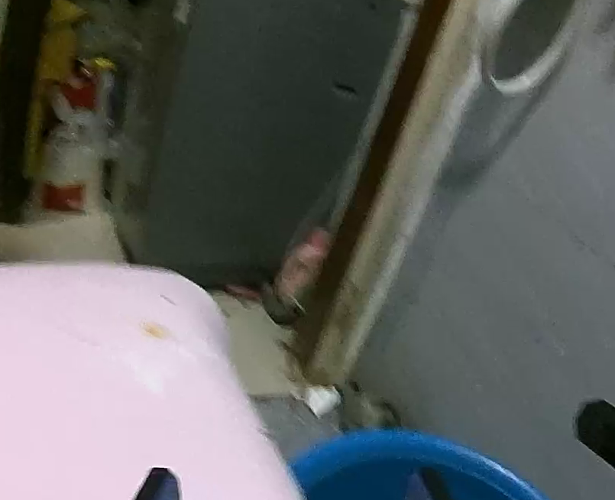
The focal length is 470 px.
> closer to camera: the spot at (x=72, y=302) or the spot at (x=17, y=326)? Reply in plain English.
The spot at (x=17, y=326) is in front.
> In this picture, how far from the camera is the spot at (x=397, y=86)? Reply in plain English.
Looks like 831 mm.
> Please tell me the depth of the spot at (x=28, y=200) as seen from the camera. Reply in plain English.
Around 1333 mm.
> Find the distance between the spot at (x=480, y=118) and the camera. Reply in plain English.
Looks like 780 mm.
> Less than 2600 mm from the camera: is that where the spot at (x=142, y=227) is?
yes
> How far into the scene is the spot at (x=322, y=11), counting from the camera? Reply in plain English.
I'd say 959 mm.
> If you stretched a string from the spot at (x=322, y=11) straight to the spot at (x=480, y=118), how long would it be? Reply in plain English.
I get 438 mm.
